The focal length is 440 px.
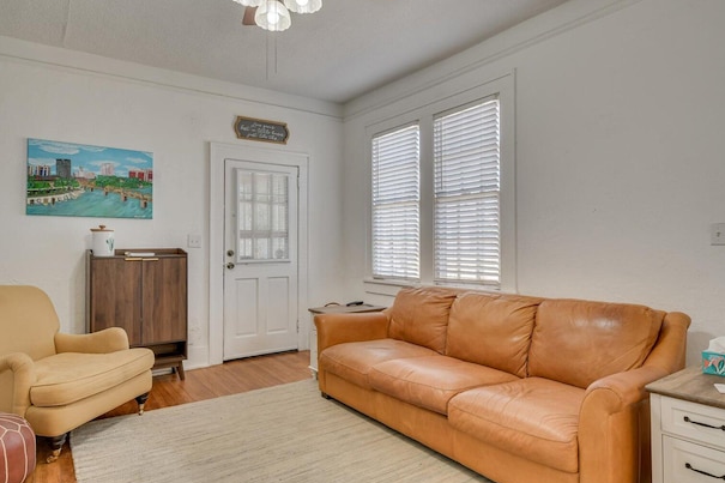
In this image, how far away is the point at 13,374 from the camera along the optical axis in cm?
247

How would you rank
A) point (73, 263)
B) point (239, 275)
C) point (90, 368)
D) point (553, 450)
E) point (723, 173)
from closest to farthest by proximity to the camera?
point (553, 450) → point (723, 173) → point (90, 368) → point (73, 263) → point (239, 275)

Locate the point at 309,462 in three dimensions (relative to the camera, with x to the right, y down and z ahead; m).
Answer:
(-0.30, 1.24, 2.46)

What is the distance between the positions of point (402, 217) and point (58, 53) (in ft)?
11.1

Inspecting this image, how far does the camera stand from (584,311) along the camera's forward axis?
8.20 feet

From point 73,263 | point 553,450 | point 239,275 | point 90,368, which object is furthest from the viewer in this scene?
point 239,275

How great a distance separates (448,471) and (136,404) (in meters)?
2.43

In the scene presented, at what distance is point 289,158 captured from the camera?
16.2ft

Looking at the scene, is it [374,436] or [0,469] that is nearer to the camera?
[0,469]

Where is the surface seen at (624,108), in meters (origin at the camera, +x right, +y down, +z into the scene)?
(1.64, -0.83, 2.71)

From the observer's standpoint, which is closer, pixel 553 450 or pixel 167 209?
pixel 553 450

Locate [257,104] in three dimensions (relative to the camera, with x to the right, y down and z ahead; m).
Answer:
(-1.15, -1.50, 4.75)

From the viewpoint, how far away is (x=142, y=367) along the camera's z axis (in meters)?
3.08

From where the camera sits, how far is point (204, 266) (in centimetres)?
442

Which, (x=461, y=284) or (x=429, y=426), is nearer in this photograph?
(x=429, y=426)

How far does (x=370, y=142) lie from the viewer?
4.90 meters

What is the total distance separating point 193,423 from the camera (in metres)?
3.00

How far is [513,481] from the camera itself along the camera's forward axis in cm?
205

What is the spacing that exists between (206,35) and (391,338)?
2.88 m

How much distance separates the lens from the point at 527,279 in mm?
3257

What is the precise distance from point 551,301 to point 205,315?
3.28 meters

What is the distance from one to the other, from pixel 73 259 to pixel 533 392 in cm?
375

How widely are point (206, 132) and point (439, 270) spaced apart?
2.71 meters
